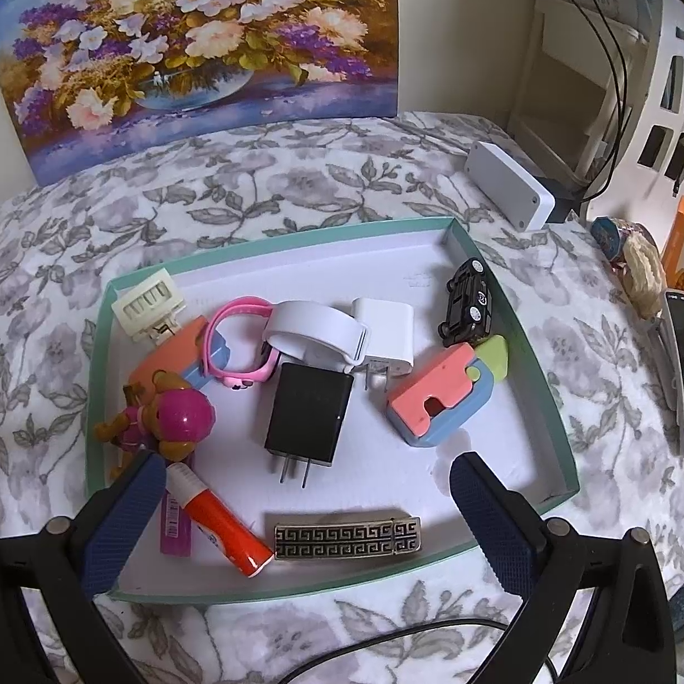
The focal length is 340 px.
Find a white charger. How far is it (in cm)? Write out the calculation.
Location: (386, 320)
Endpoints: (382, 300), (383, 373)
Size in pixels = √((383 - 382)² + (373 - 300)²) = 73 px
Physical size ≈ 4.6 cm
Depth = focal length · physical size / size in pixels = 340 · 4.6 / 73 = 21.4 cm
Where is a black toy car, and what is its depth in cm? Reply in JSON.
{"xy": [467, 323], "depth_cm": 20.2}
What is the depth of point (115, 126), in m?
0.361
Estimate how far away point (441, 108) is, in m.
0.430
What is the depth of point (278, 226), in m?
0.293
